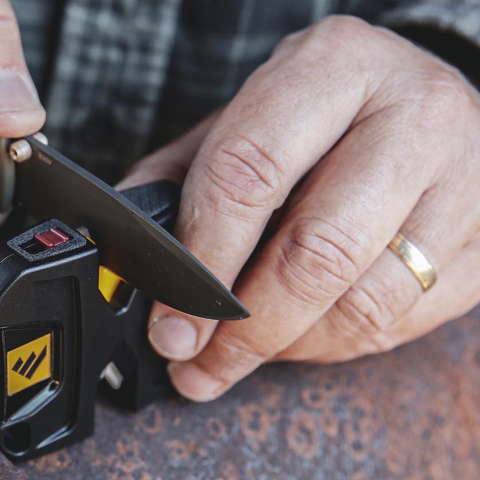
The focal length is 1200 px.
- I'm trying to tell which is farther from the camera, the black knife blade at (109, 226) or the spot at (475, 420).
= spot at (475, 420)
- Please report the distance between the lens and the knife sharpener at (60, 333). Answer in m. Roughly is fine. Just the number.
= 0.30
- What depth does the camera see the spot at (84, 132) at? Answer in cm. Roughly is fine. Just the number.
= 44
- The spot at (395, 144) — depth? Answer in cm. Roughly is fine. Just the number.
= 32
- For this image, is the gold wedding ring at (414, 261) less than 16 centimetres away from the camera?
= No
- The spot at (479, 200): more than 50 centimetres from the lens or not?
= No
